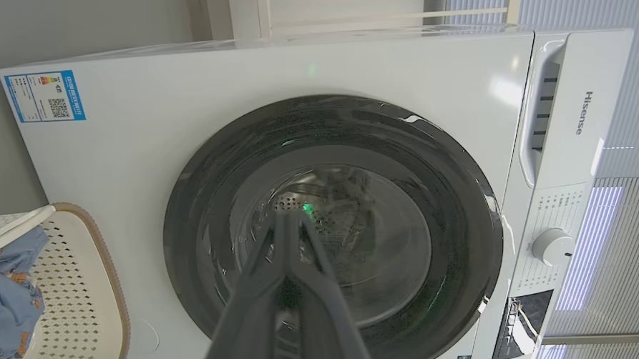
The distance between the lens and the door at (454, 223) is 47.0cm.
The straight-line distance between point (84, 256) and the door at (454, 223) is 50.3cm.
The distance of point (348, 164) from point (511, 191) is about 20.7cm.
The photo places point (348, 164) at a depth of 45.5cm.
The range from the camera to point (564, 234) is 49.3cm.
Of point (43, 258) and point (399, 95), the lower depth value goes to point (399, 95).
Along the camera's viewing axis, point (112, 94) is 42.6cm out.
